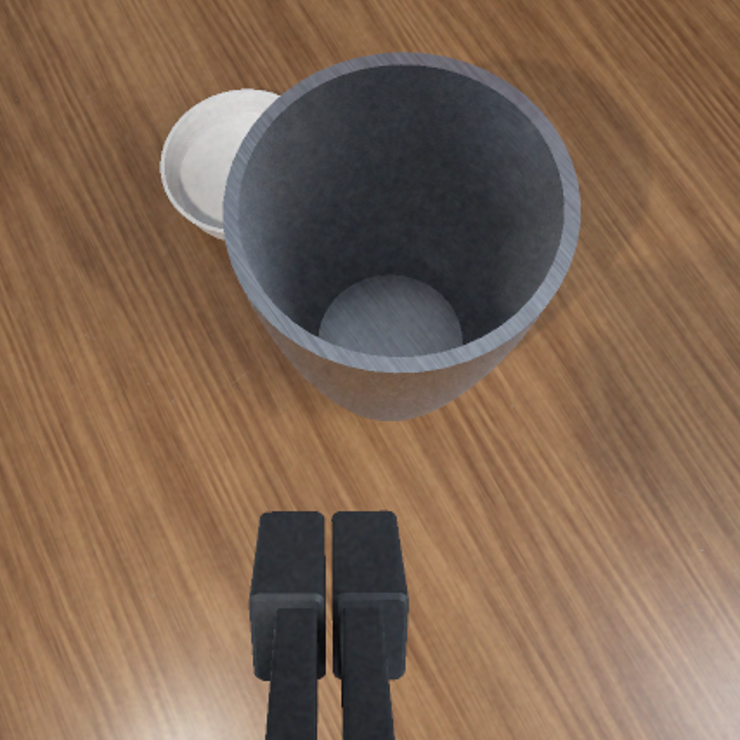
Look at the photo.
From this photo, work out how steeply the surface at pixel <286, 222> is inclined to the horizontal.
85°
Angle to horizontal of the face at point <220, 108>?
75°
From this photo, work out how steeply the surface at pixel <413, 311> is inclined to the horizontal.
0°
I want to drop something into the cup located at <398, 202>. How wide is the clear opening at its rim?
8.7 cm
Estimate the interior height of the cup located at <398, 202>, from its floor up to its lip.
11.4 cm
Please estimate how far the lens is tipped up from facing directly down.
17°
